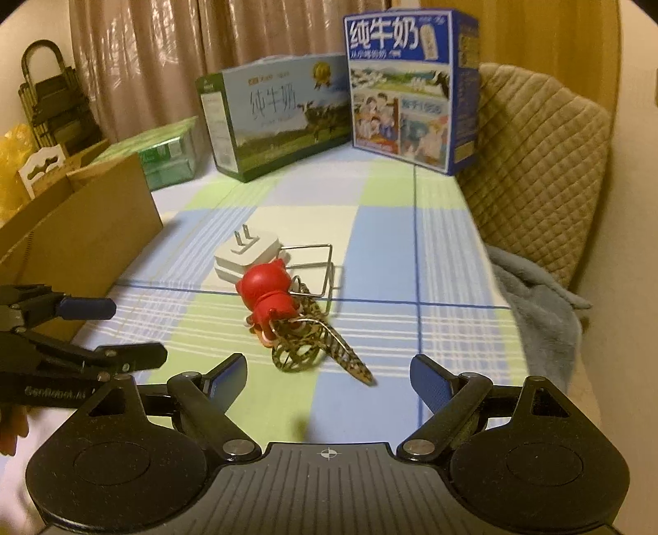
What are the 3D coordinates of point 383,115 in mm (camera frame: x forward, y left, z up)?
(485, -96, 302)

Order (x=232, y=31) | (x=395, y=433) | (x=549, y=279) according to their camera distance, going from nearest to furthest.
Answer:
(x=395, y=433) < (x=549, y=279) < (x=232, y=31)

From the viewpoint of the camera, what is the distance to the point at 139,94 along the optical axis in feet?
4.062

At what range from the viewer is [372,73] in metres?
0.444

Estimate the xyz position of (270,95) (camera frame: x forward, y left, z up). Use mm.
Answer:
(443, 99, 318)

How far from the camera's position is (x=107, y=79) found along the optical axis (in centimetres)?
117.0

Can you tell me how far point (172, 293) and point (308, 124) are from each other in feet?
1.322

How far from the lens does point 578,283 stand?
66.1cm

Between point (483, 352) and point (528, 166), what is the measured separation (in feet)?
1.625

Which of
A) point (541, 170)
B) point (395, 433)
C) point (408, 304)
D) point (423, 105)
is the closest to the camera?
point (395, 433)

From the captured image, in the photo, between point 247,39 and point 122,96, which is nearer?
point 247,39

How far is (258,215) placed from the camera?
410mm

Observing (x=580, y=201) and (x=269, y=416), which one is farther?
(x=580, y=201)

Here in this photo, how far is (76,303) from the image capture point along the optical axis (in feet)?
0.604

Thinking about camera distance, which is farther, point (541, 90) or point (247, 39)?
point (247, 39)

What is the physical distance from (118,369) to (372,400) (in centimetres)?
16.8

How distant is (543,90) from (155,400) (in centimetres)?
70.9

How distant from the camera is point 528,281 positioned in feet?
1.919

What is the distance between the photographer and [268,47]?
3.679ft

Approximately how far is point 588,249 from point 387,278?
2.370 feet

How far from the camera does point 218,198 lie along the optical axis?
470 millimetres

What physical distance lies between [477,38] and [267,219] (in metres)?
0.451

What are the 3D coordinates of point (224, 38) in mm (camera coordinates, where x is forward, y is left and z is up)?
(1033, 488, 1149)
